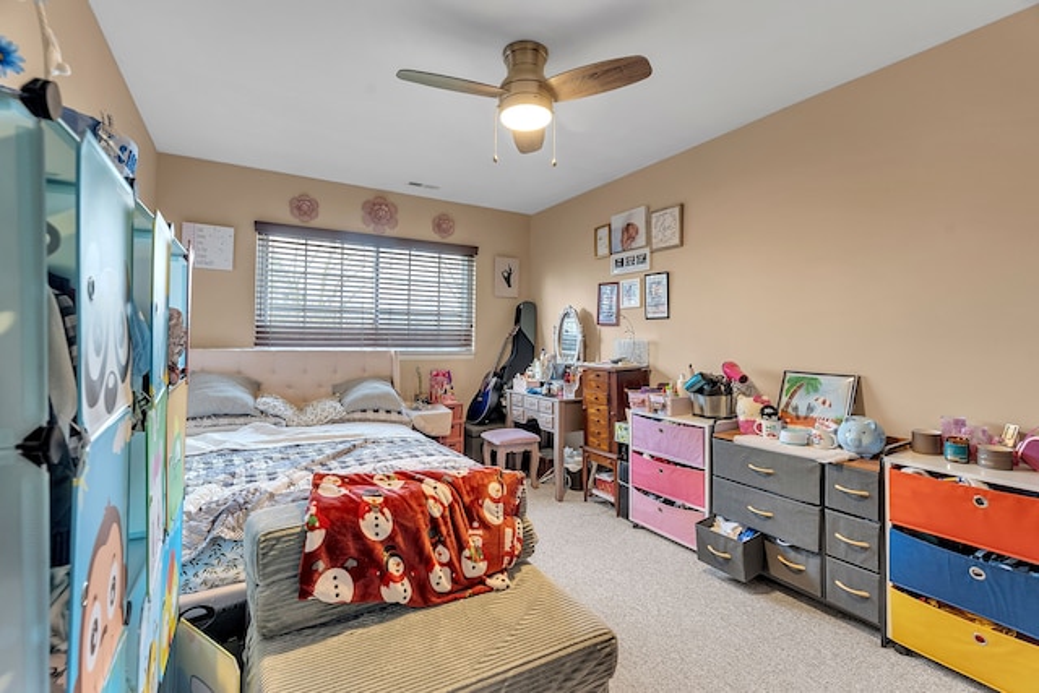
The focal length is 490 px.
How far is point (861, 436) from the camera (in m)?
2.25
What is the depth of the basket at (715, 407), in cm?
299.0
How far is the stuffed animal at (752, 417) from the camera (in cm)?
285.5
